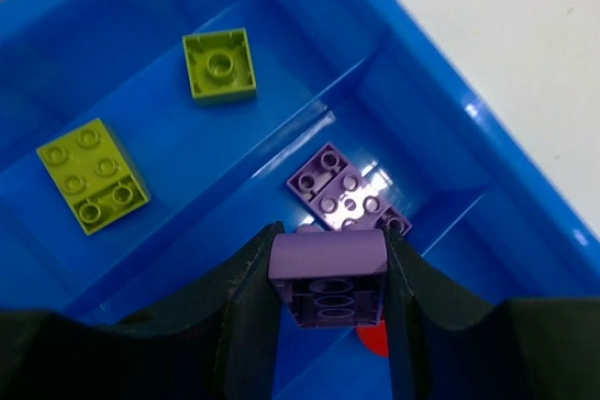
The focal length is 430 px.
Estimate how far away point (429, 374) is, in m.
0.06
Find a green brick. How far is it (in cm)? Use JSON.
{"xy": [100, 186], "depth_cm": 19.8}
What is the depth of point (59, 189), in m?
0.20
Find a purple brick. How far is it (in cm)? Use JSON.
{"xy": [332, 187], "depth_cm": 22.0}
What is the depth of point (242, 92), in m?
0.22
